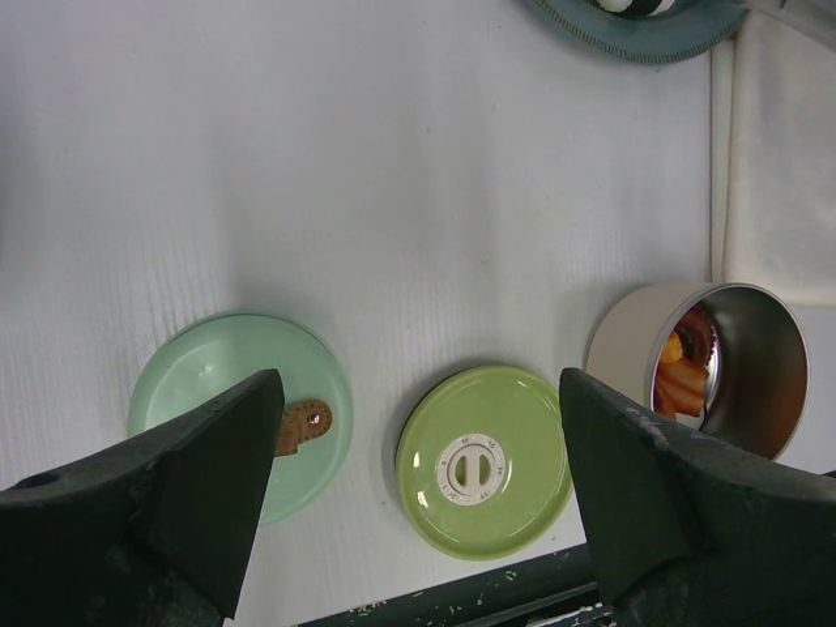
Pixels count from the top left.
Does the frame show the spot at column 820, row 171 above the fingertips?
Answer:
Yes.
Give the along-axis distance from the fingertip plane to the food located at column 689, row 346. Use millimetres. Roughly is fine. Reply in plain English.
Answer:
110 millimetres from the fingertips.
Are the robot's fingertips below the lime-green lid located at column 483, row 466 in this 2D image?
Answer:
No.
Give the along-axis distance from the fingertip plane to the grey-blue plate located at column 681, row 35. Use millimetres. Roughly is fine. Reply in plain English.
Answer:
246 millimetres from the fingertips.
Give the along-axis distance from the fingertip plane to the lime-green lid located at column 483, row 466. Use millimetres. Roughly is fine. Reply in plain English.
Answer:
39 millimetres from the fingertips.
